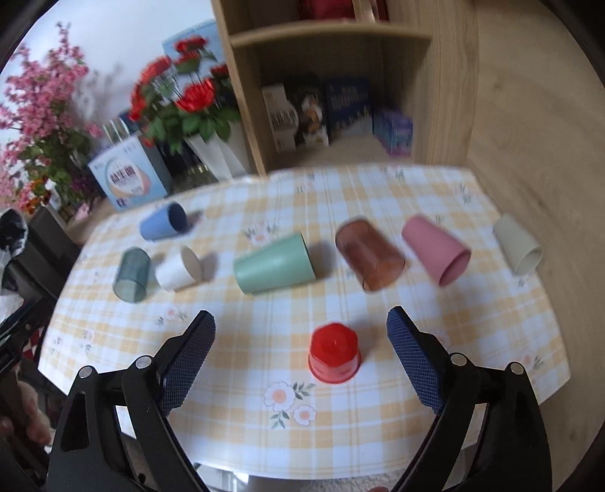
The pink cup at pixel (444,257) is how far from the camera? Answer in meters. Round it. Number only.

0.27

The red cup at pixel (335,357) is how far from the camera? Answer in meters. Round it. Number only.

0.21

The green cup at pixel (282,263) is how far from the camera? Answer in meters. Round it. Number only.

0.31

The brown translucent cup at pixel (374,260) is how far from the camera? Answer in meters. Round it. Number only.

0.28

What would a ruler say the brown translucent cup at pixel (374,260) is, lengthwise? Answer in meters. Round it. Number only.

0.11

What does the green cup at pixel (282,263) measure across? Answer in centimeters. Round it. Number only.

6

